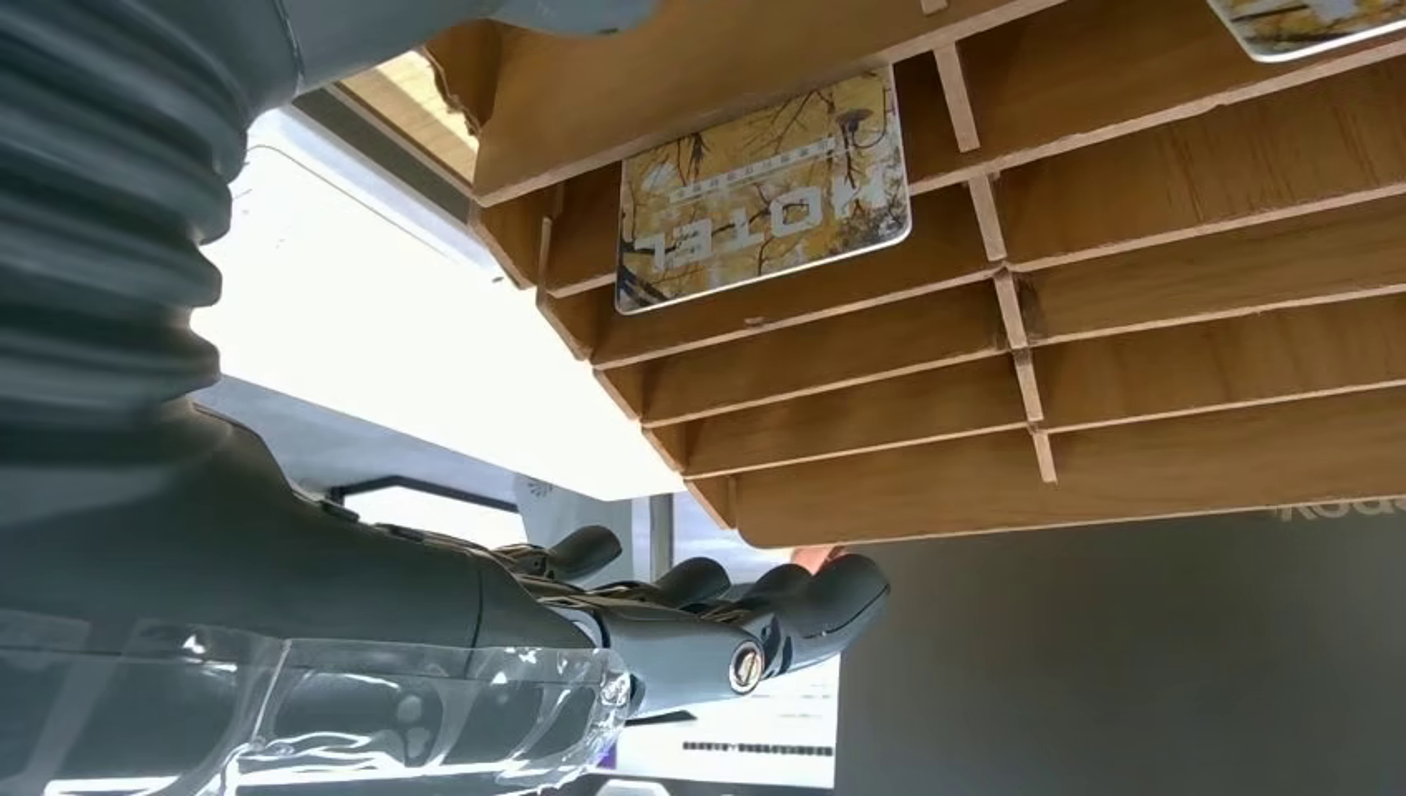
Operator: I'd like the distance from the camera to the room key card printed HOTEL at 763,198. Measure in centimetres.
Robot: 12.1
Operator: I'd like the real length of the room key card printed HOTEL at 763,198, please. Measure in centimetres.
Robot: 5.2
